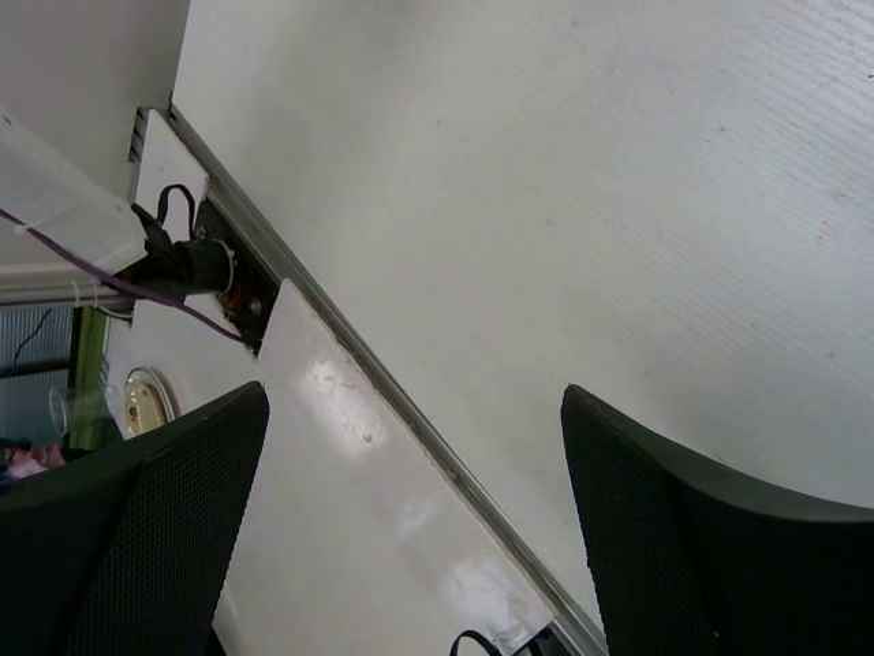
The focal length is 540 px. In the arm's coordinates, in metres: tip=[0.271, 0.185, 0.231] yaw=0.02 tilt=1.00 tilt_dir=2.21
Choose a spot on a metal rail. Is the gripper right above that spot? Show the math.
Metal rail: pixel (410, 410)
Where the gripper would land: (680, 330)
Error right in the picture ≈ -0.227 m
Error up in the picture ≈ -0.090 m
Picture right, in the arm's axes = (cos(yaw), sin(yaw)) = (cos(0.02), sin(0.02)) = (1.000, 0.020)
Picture up, in the arm's axes = (-sin(yaw), cos(yaw)) = (-0.020, 1.000)
Move = error right × picture right + error up × picture up = -0.227 × (1.000, 0.020) + (-0.090) × (-0.020, 1.000) = (-0.225, -0.095) m
Target = tip + move = (0.271, 0.185) + (-0.225, -0.095) = (0.046, 0.090) m
Distance to move = √((-0.225)² + (-0.095)²) = 0.244 m
Lined up (within 0.02 m)? 0.244 ≥ 0.02, so no
